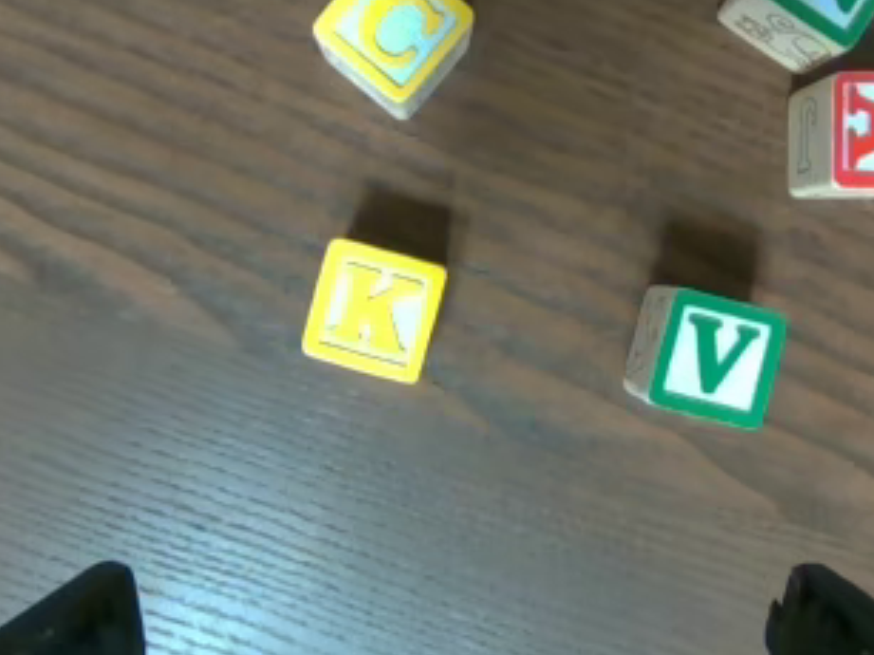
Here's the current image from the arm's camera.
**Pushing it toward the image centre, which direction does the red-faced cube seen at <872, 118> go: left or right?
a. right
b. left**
b.

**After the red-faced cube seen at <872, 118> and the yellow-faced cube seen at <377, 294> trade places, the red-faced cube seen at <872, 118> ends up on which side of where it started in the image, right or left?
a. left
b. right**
a.

